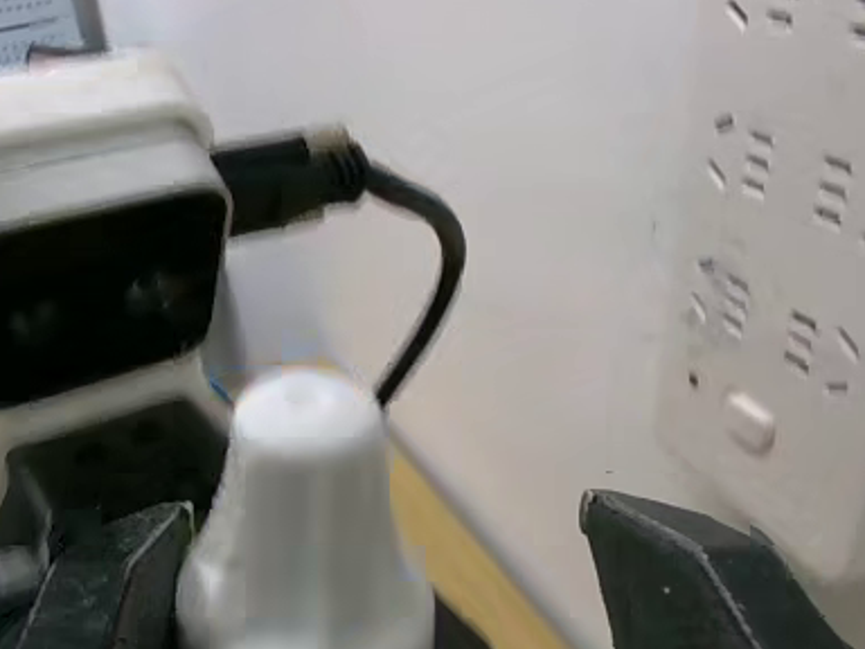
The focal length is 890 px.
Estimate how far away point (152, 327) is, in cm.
14.9
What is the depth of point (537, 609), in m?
0.486
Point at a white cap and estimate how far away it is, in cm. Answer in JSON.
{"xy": [305, 548], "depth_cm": 7.9}
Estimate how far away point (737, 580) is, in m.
0.072
